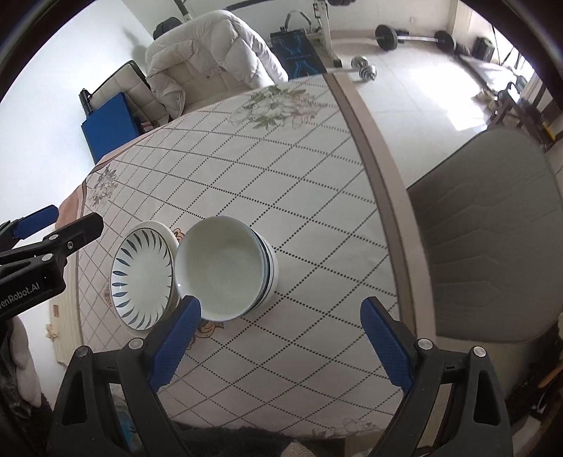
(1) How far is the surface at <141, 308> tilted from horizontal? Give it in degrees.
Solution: 13 degrees.
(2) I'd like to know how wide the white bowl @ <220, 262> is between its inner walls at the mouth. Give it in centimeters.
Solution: 10.6 centimetres.
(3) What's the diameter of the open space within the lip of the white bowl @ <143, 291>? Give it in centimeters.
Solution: 17.6 centimetres.
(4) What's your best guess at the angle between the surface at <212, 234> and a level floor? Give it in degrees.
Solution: 64 degrees.
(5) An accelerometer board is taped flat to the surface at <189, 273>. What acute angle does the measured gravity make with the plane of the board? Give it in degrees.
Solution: 18 degrees.
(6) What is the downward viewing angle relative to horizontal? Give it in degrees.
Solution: 70 degrees.
